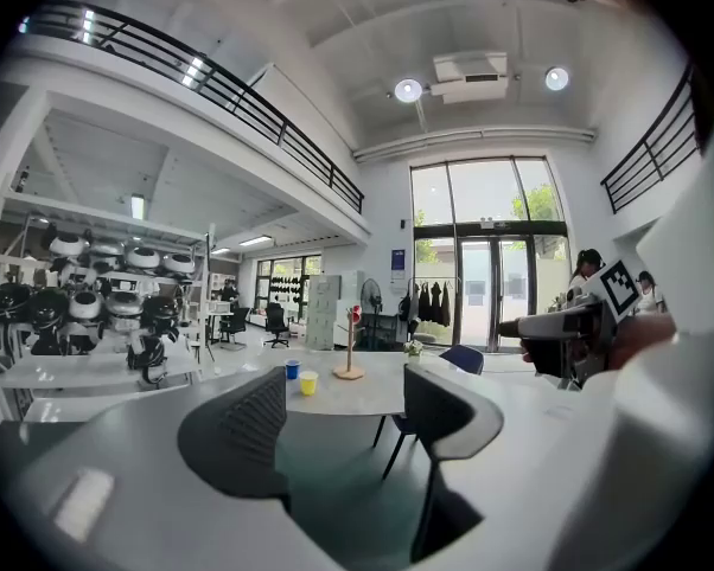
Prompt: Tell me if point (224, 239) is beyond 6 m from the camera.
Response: No

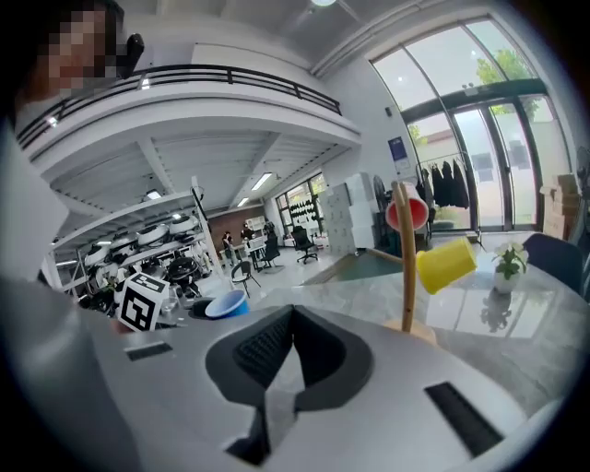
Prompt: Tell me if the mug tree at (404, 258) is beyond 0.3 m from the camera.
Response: No

